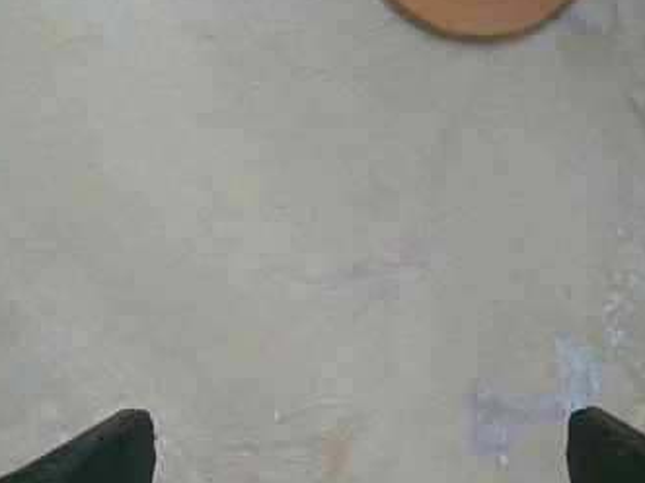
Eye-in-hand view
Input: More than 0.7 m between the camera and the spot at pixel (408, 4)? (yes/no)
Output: No.
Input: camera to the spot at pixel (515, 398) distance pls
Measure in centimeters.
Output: 30.1 cm.
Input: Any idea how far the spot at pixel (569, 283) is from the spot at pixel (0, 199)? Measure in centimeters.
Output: 21.5 cm.
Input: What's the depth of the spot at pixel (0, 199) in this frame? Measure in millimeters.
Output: 283 mm.
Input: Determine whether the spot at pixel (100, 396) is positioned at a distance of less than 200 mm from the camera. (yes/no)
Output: No.
